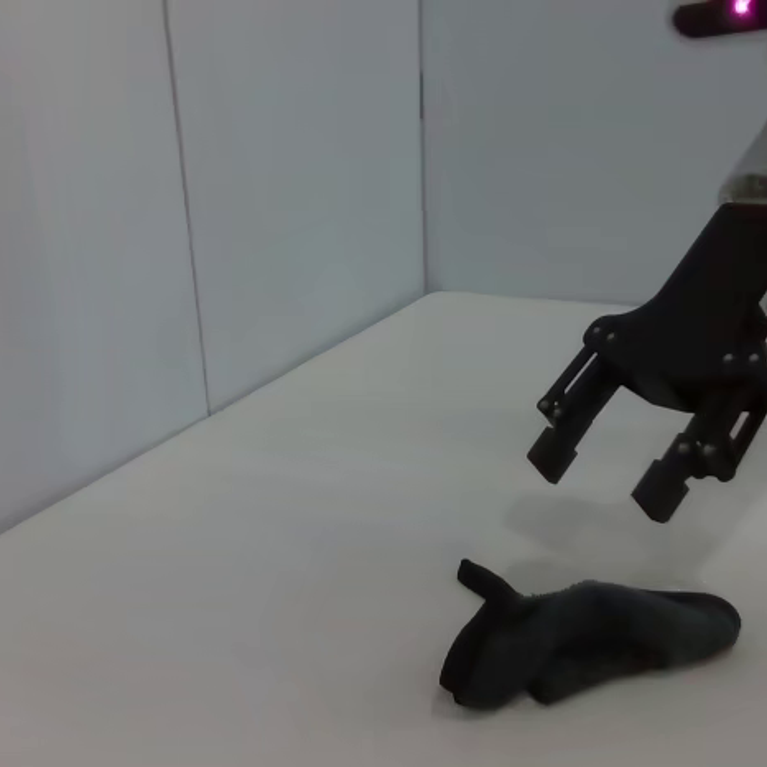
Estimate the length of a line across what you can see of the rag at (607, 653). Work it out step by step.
Physical size: about 10.9 cm
Opposite edges: (459, 633), (690, 665)
Apparent size = sqrt((690 - 459)^2 + (665 - 633)^2) = 233 px
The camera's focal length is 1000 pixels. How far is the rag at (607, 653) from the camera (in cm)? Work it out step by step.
Depth = focal length * physical size / apparent size = 1000 * 10.9 / 233 = 46.8 cm
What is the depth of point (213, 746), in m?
0.420
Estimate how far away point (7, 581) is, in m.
0.553
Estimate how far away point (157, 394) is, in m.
0.716
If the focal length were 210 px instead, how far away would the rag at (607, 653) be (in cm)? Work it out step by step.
Depth = focal length * physical size / apparent size = 210 * 10.9 / 233 = 9.8 cm
